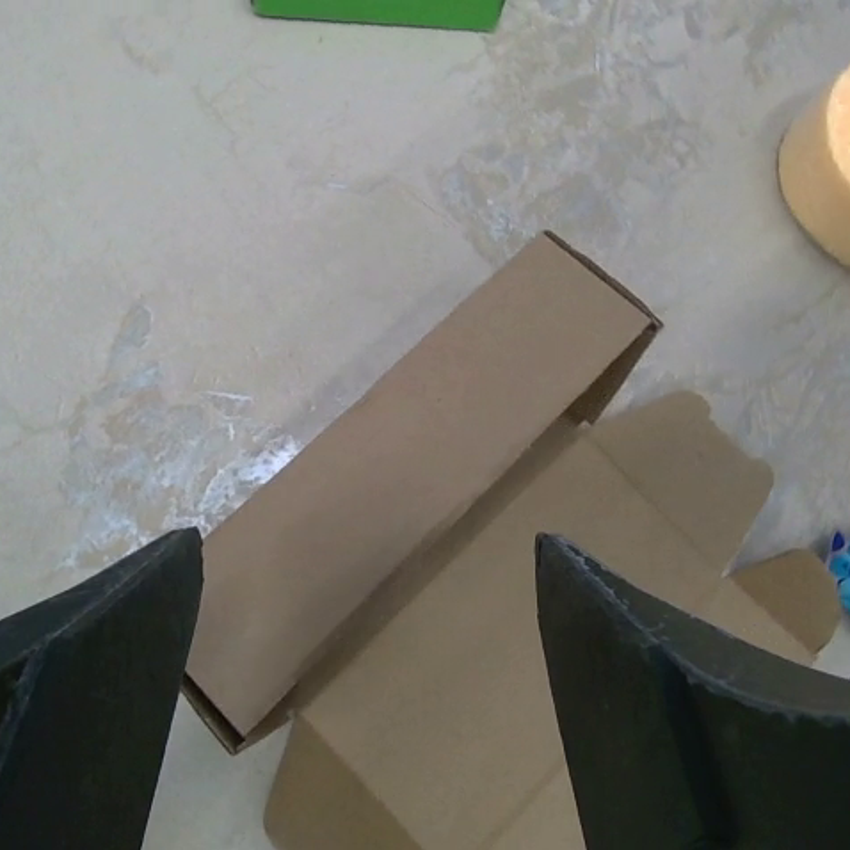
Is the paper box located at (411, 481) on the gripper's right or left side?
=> right
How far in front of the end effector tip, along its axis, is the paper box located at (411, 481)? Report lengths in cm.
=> 4.6
